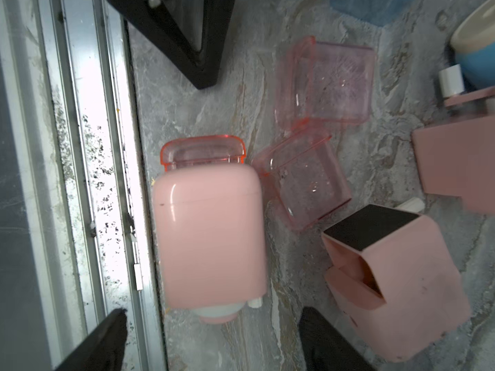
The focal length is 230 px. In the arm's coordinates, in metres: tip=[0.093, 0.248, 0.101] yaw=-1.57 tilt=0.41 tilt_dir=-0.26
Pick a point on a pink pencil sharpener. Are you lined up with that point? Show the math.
Pink pencil sharpener: pixel (209, 239)
Spot straight below the gripper: (211, 291)
Error right in the image ≈ -0.001 m
Error up in the image ≈ 0.026 m
Image right, in the arm's axes = (cos(yaw), sin(yaw)) = (cos(-1.57), sin(-1.57)) = (0.001, -1.000)
Image up, in the arm's axes = (-sin(yaw), cos(yaw)) = (1.000, 0.001)
Move = error right × image right + error up × image up = -0.001 × (0.001, -1.000) + 0.026 × (1.000, 0.001) = (0.026, 0.001) m
New position = tip + move = (0.093, 0.248) + (0.026, 0.001) = (0.119, 0.249) m
Length of the move = √(0.026² + 0.001²) = 0.026 m
Lined up (within 0.02 m)? 0.026 ≥ 0.02, so no
